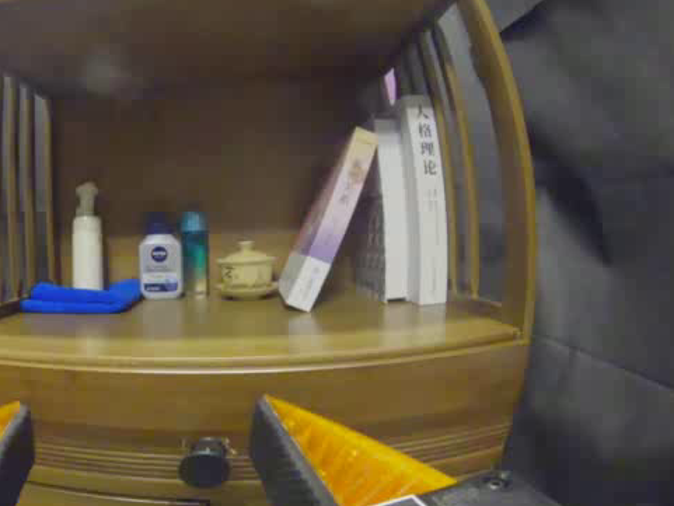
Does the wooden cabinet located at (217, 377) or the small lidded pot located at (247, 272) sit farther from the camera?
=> The small lidded pot
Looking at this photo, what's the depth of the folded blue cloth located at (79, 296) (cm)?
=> About 47.4 cm
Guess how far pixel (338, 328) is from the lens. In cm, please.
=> About 42.9 cm
